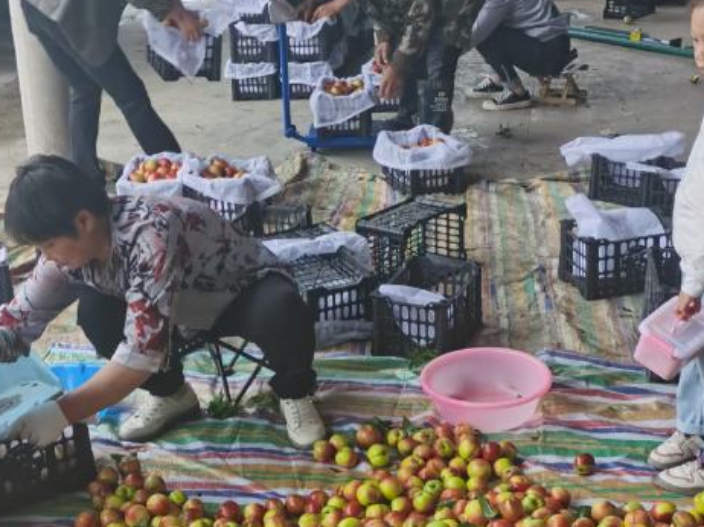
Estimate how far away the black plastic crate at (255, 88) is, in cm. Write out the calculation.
Edge pixels: (230, 91), (280, 84)
Actual size ≈ 35.7 cm
Size in the image = sqrt((280 - 230)^2 + (91 - 84)^2) = 50 px
Focal length ≈ 1120 px
Distance from the camera = focal length * actual size / size in the image = 1120 * 35.7 / 50 = 799.7 cm
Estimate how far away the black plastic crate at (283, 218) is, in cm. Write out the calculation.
Edge pixels: (256, 220), (311, 213)
Actual size ≈ 28.4 cm
Size in the image = sqrt((311 - 256)^2 + (220 - 213)^2) = 55 px
Distance from the camera = focal length * actual size / size in the image = 1120 * 28.4 / 55 = 578.3 cm
